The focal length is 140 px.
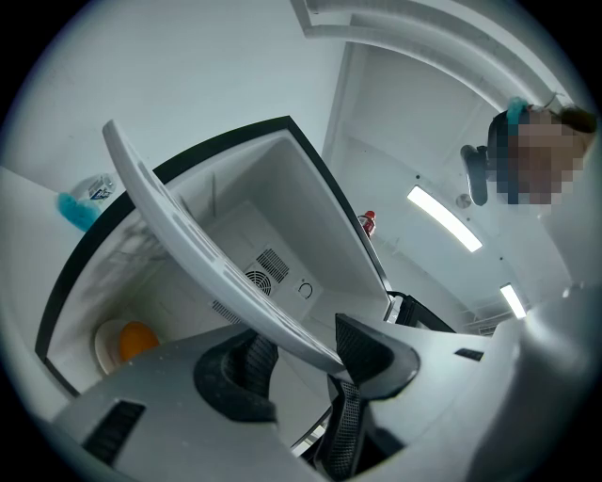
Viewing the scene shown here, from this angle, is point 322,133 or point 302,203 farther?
point 322,133

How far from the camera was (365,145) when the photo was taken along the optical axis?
1650 millimetres

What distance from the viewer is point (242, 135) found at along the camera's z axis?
122mm

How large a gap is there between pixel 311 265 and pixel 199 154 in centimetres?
32.3

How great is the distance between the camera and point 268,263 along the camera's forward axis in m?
0.34

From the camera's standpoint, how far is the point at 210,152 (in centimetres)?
10.4

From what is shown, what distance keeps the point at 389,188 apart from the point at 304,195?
2231 millimetres

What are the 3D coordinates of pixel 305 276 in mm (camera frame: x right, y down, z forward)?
(7, 94, 392)

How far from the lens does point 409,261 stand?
2.44 meters

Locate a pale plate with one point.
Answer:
(104, 344)

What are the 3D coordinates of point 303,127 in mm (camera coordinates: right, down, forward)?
(6, -868, 896)

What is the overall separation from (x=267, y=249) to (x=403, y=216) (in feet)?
7.99

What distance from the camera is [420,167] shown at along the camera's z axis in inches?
52.25

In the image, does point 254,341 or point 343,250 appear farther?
point 343,250

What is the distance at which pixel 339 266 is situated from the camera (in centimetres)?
29.0

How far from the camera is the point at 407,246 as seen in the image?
2.29 meters

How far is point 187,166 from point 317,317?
1.290 feet

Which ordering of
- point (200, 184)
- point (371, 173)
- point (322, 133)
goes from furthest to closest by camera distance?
point (371, 173) → point (322, 133) → point (200, 184)
